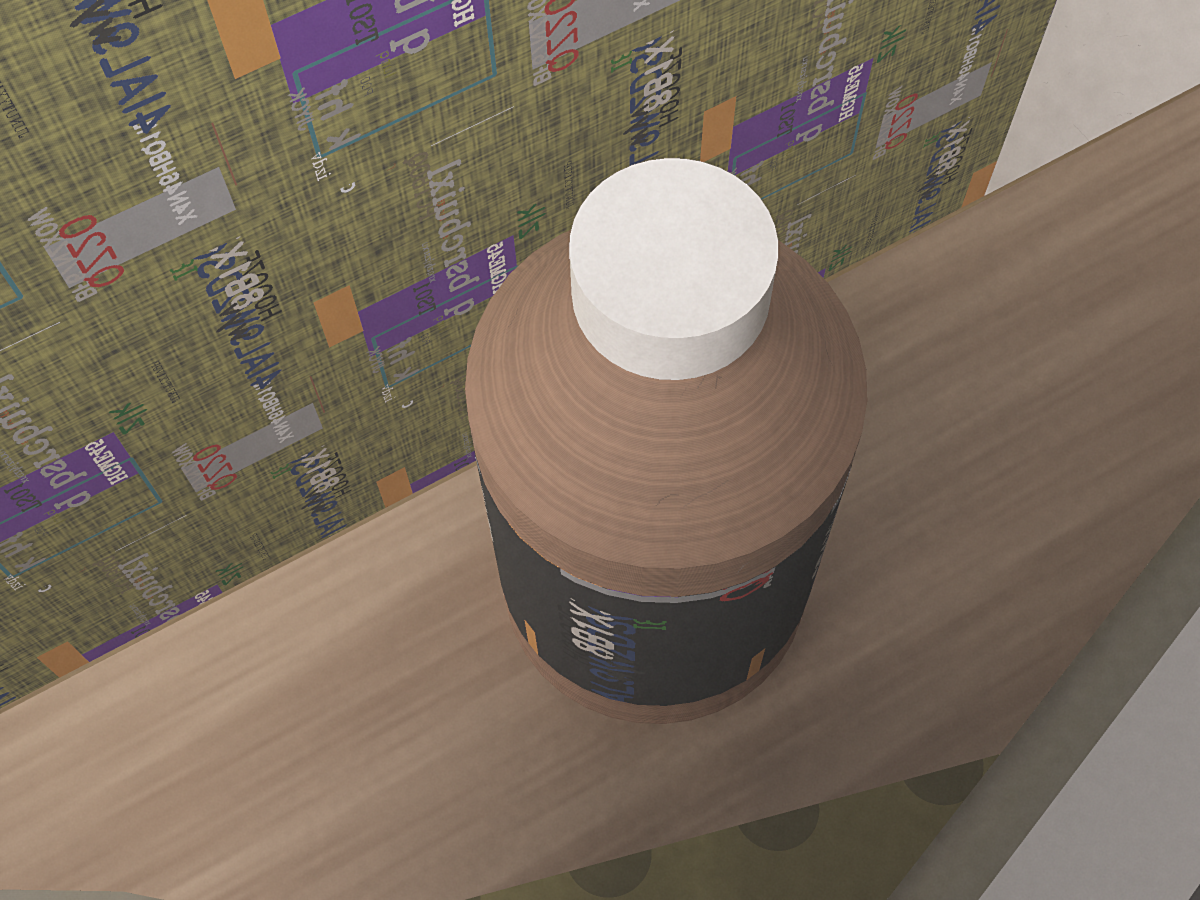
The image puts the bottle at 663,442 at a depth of 9.7 inches.
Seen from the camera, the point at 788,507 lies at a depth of 10.1 inches.
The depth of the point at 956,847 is 8.2 inches.
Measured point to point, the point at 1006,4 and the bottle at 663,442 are 19.5 inches apart.
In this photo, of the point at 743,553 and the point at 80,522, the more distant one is the point at 80,522.
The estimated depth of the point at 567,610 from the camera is 11.4 inches.
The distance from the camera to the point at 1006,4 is 26.6 inches.
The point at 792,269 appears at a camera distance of 10.5 inches.
